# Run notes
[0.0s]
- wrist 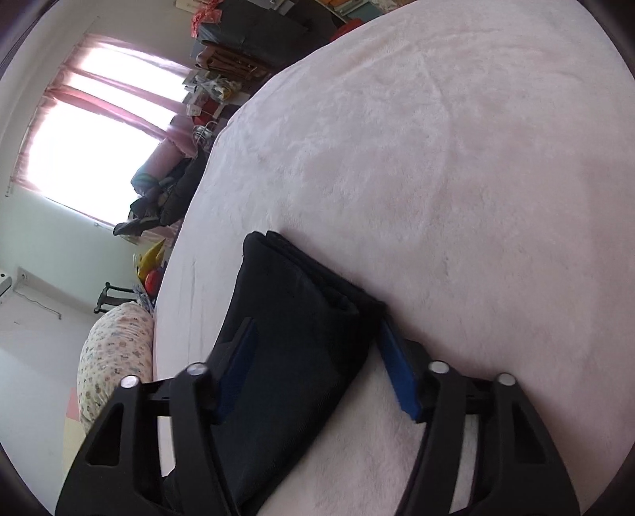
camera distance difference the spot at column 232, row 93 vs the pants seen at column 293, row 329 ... 1314 mm
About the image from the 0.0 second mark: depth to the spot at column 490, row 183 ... 88 mm
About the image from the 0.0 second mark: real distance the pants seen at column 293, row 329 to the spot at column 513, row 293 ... 130 mm
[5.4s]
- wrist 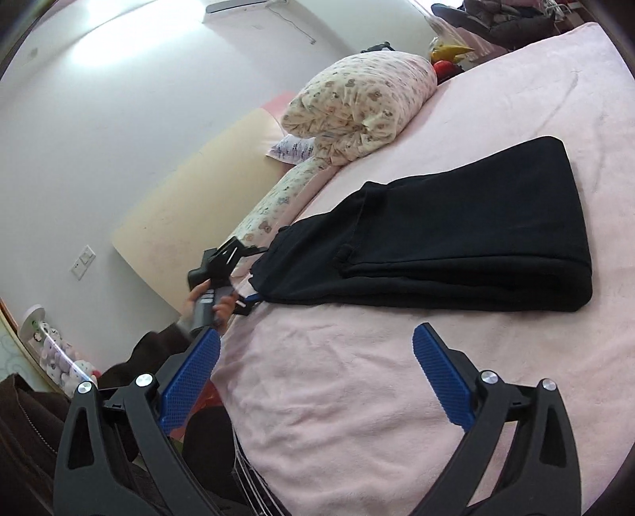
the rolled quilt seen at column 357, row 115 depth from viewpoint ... 686 mm
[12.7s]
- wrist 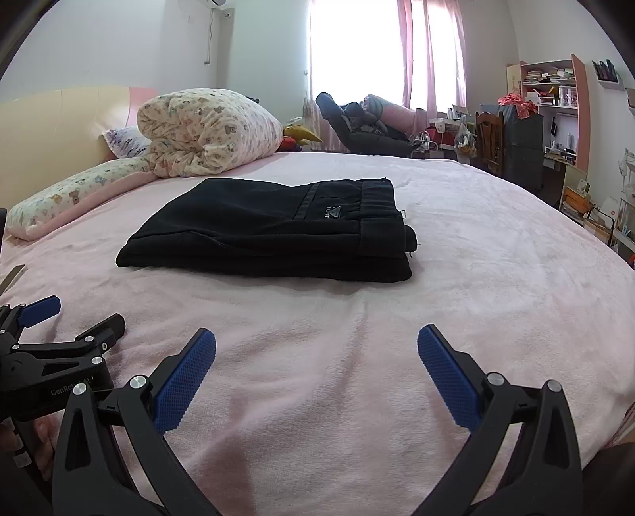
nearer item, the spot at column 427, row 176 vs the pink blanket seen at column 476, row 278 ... the pink blanket seen at column 476, row 278
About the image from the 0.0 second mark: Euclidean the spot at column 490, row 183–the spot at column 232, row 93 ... 1982 mm
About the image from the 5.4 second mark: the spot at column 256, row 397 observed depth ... 246 mm
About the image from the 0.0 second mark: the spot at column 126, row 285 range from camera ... 1862 mm
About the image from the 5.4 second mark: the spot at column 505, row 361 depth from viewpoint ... 101 mm
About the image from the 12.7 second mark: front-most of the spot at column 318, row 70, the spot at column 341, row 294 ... the spot at column 341, row 294
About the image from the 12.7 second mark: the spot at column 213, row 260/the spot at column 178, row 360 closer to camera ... the spot at column 178, row 360
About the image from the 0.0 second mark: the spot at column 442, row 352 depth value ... 86 mm
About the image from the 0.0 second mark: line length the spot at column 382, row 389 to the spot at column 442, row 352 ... 35 mm
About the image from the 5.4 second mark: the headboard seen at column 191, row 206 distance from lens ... 1114 mm
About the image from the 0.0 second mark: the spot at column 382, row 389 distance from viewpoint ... 101 mm
